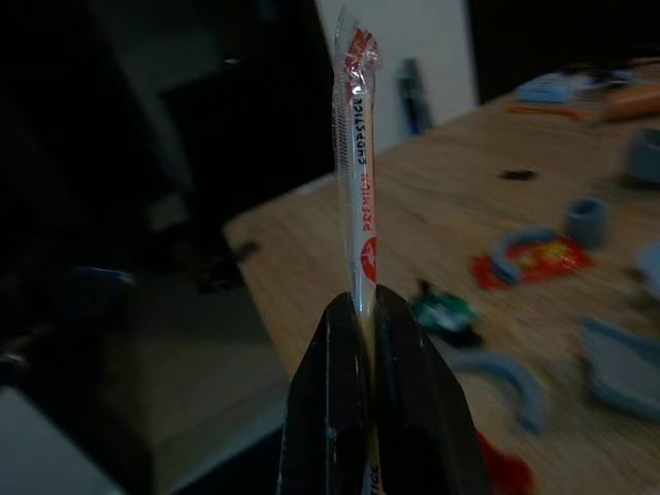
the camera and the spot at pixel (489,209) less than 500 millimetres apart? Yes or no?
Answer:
Yes.
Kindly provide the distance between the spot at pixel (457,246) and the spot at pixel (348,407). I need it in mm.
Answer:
Approximately 305 millimetres.
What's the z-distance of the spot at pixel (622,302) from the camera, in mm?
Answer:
Approximately 247 millimetres.
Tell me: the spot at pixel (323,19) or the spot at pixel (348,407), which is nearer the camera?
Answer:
The spot at pixel (348,407).
